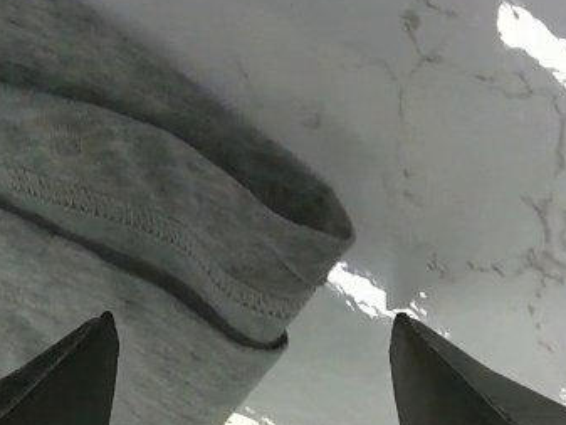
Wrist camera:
In this image, the depth of point (361, 7) is roughly 0.130m.
The 3D distance between point (469, 5) and point (136, 177) comes to 0.076m.
The camera sees point (232, 283) at a depth of 0.143m.
From the lens, point (298, 330) is about 0.164m away.
The distance from the camera to point (178, 183) is 0.141m.
Straight-line distance, point (298, 330) to point (183, 76): 0.068m.
